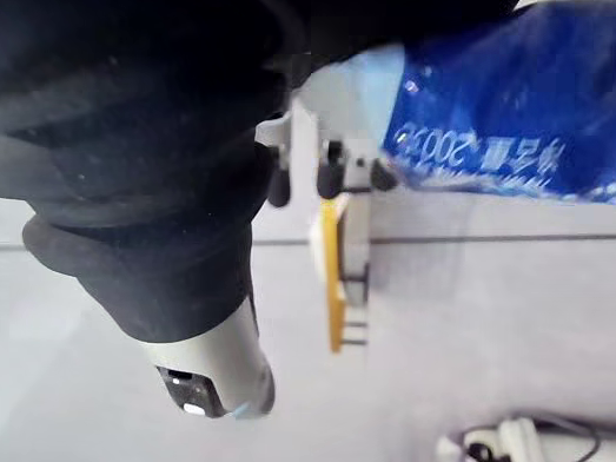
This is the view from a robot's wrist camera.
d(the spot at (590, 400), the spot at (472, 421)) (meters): 0.210
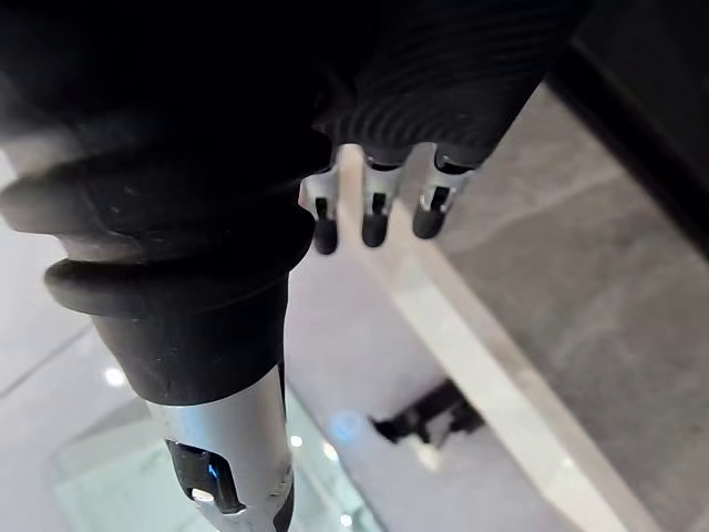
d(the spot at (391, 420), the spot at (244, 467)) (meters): 0.706
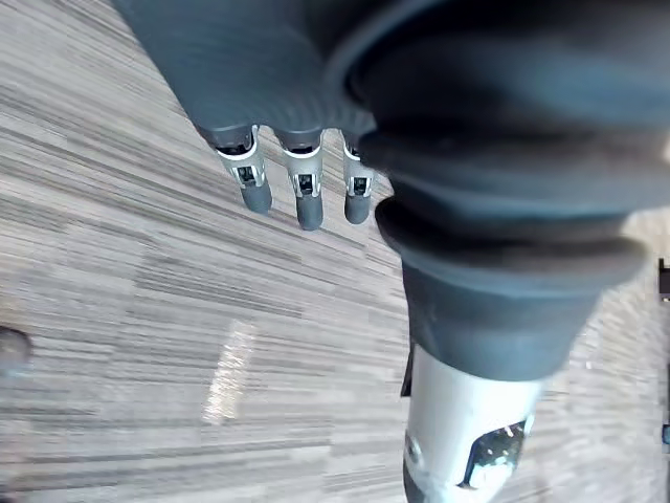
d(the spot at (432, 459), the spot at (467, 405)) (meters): 0.024
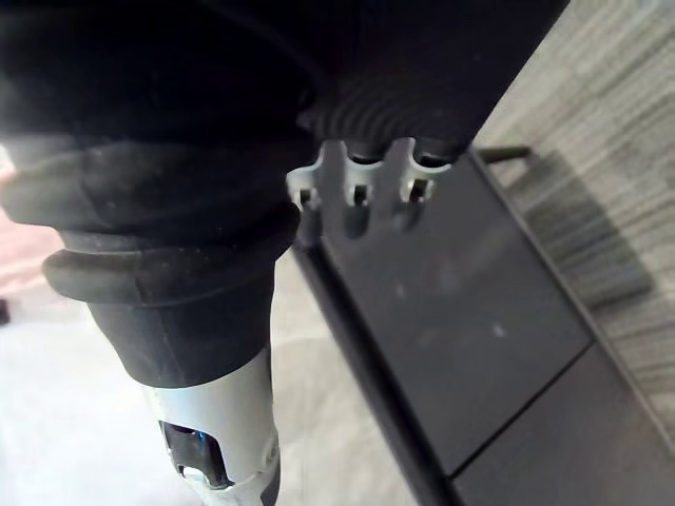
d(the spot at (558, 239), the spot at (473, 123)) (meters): 0.667
